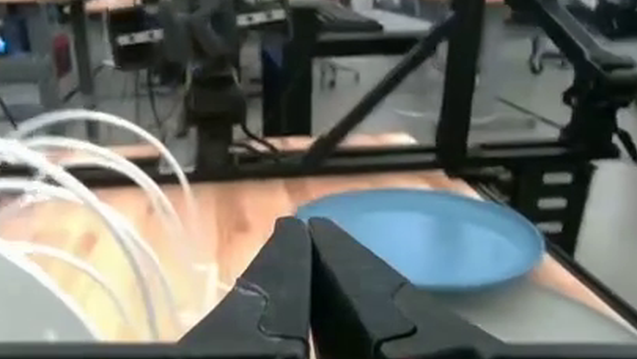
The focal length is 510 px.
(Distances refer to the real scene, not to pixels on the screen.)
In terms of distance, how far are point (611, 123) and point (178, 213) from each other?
2.273ft

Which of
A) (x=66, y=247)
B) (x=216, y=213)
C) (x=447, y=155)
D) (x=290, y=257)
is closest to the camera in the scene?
(x=290, y=257)

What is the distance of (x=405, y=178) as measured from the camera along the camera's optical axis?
31.61 inches

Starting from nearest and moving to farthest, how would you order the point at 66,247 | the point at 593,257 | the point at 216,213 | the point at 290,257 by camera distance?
the point at 290,257 < the point at 66,247 < the point at 216,213 < the point at 593,257

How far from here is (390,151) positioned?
2.832 ft

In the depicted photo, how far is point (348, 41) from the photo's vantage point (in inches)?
50.98

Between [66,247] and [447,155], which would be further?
[447,155]

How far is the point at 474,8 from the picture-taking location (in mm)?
729

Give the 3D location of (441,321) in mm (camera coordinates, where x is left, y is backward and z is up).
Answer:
(-15, -66, -18)

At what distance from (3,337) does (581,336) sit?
463 mm

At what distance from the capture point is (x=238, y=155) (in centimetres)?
79.9

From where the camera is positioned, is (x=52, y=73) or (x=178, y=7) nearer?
(x=178, y=7)

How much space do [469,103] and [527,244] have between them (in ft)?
0.897

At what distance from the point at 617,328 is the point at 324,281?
49.1cm

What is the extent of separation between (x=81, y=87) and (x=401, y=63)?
258.2cm

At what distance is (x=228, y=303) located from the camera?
2.67 inches

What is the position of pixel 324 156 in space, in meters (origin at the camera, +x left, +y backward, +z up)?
(-0.007, -0.796, 0.036)

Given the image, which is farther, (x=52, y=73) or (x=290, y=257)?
(x=52, y=73)

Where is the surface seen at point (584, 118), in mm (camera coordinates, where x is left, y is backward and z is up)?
(-426, -865, 99)

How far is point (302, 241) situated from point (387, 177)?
2.372 feet

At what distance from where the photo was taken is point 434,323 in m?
0.066

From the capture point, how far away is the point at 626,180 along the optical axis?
2.788 m

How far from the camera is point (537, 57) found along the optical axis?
567.3 centimetres
